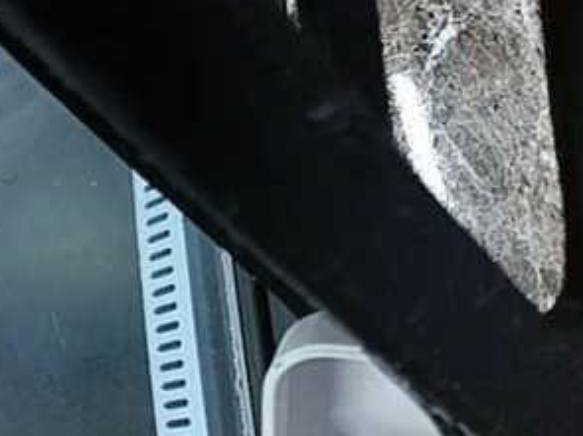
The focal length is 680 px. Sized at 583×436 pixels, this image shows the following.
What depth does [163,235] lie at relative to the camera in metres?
0.390

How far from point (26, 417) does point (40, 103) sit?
0.773 feet

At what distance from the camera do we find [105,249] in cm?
41.8

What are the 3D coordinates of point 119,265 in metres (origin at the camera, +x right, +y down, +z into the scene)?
(-0.105, 0.030, 0.408)

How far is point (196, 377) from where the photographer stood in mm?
358

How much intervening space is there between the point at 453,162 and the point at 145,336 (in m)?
0.202

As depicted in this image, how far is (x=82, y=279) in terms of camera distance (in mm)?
426

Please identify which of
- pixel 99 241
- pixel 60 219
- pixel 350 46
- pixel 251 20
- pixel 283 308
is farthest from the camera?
pixel 60 219

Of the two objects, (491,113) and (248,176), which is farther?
(491,113)

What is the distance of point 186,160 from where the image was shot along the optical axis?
41mm

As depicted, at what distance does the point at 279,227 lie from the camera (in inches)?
1.77

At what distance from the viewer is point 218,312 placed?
35.8 cm

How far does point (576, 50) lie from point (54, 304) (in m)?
0.434

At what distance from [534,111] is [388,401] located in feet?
0.734

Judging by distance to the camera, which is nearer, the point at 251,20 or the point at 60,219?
the point at 251,20

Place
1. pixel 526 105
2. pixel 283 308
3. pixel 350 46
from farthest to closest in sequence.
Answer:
pixel 283 308 > pixel 526 105 > pixel 350 46

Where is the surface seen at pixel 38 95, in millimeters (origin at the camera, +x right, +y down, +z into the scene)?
(-197, -94, 497)

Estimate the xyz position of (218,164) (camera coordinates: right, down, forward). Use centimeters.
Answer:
(-0.5, -0.3, 4.2)

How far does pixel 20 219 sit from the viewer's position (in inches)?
18.85

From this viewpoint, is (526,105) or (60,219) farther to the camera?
(60,219)

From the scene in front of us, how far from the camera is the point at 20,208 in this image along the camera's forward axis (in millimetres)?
481

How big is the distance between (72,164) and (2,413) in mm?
192

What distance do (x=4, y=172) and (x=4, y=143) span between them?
0.088ft
